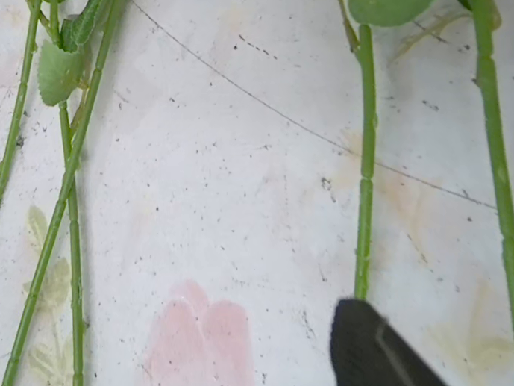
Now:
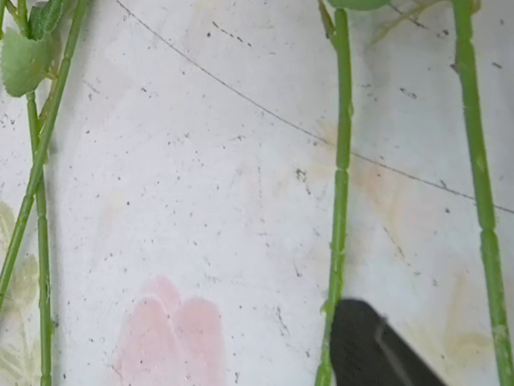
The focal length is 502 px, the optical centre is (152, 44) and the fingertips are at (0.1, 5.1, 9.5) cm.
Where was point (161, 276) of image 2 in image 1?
[190, 280]
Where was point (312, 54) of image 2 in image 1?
[336, 67]
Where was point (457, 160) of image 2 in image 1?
[479, 170]
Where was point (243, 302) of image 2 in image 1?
[270, 305]
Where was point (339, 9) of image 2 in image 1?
[363, 24]
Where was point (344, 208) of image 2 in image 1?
[368, 216]
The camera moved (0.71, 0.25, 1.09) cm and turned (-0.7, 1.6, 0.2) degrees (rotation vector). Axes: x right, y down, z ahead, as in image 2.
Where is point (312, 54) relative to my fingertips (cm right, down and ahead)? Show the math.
Match in image 1: (336, 67)
Lens distortion: small
With the camera's turn undone = (336, 67) rotated by (0.7, -1.6, -0.2) degrees = (320, 60)
Disparity in x = 320 - 312 = 8 px, too small to triangulate
Estimated depth ≈ 21.0 cm
Right of the camera = (x - centre x) * depth / focal length = (312 - 152) * 21.0 / 502 = 6.7 cm
Down from the camera = (y - centre y) * depth / focal length = (54 - 44) * 21.0 / 502 = 0.4 cm
Offset = (right, down, depth) - fingertips = (6.7, 0.4, 21.0) - (0.1, 5.1, 9.5) = (6.6, -4.7, 11.5) cm
Between the fingers? no
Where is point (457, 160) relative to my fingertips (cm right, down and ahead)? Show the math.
Match in image 1: (479, 170)
Lens distortion: small
With the camera's turn undone = (479, 170) rotated by (0.7, -1.6, -0.2) degrees = (459, 160)
Disparity in x = 459 - 457 = 2 px, too small to triangulate
Estimated depth ≈ 18.1 cm
Right of the camera ≈ 11.0 cm
Down from the camera ≈ 3.9 cm
Offset = (right, down, depth) - fingertips = (11.0, 3.9, 18.1) - (0.1, 5.1, 9.5) = (10.9, -1.2, 8.6) cm
Between the fingers? no
